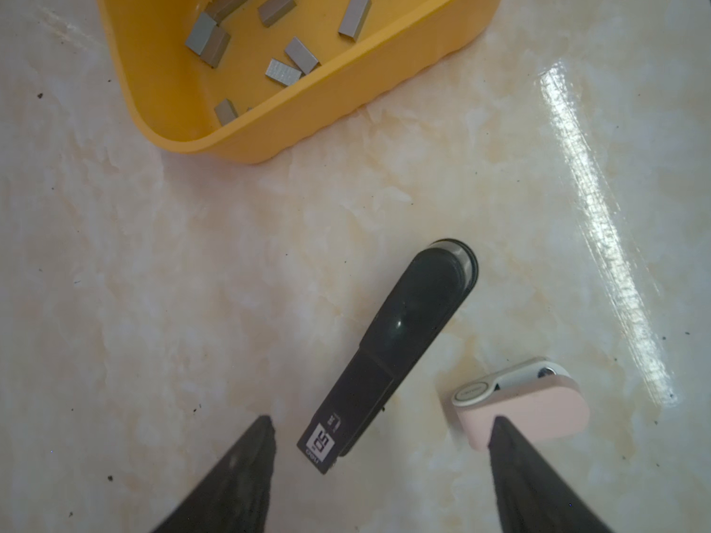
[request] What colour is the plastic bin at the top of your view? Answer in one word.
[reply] Yellow
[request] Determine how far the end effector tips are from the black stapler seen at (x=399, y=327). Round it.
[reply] ~7 centimetres
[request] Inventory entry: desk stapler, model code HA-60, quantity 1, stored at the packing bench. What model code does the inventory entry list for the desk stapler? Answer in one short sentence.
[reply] The listed model code is HA-60.
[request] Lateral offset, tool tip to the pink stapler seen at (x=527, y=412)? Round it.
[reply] 7 centimetres to the right
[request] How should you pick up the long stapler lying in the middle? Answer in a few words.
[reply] Grip across its narrow middle.
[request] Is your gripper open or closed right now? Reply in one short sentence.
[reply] My gripper is open.
